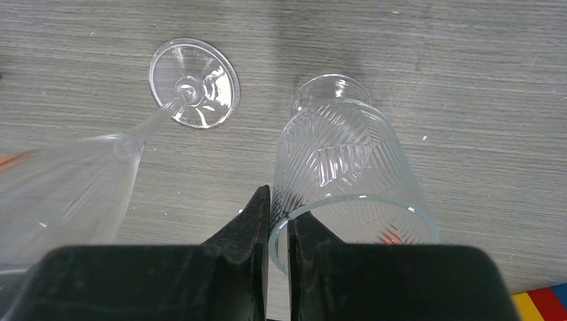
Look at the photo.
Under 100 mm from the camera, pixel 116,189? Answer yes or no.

no

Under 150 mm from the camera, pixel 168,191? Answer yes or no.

no

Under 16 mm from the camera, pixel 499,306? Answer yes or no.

no

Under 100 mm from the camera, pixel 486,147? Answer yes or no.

no

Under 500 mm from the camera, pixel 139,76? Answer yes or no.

yes

